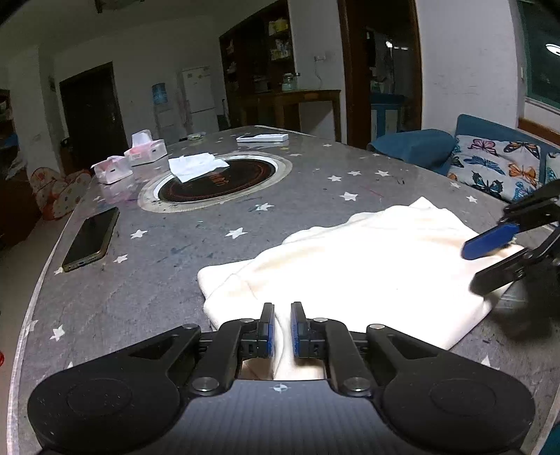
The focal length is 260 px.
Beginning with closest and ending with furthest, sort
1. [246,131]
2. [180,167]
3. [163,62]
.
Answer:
[180,167]
[246,131]
[163,62]

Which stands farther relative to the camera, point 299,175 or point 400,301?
point 299,175

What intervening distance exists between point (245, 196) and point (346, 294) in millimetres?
254

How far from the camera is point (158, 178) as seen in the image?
1.764 ft

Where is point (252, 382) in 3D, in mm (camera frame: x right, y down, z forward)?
(-8, 36, 61)

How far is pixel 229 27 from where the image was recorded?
11.046ft

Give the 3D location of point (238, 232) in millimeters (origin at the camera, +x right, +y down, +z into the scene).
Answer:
(-50, -15, 297)

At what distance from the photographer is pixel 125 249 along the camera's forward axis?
0.295 metres

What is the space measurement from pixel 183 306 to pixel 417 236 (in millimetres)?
217

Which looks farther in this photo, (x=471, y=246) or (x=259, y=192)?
(x=259, y=192)

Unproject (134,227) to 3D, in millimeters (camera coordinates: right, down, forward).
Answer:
(-218, -27, 342)

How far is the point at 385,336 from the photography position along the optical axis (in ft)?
0.281

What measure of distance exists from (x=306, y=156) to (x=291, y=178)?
13.7cm

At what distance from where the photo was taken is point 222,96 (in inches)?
165.25

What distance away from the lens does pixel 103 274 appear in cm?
25.2

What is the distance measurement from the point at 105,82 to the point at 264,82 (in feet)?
9.195

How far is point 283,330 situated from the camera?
15.5cm

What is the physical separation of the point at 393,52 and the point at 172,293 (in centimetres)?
423.1

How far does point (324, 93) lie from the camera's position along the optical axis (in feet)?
7.108

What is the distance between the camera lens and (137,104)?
11.620 ft

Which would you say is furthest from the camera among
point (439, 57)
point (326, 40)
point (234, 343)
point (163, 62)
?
point (163, 62)

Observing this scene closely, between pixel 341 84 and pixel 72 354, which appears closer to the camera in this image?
pixel 72 354

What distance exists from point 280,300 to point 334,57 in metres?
2.722
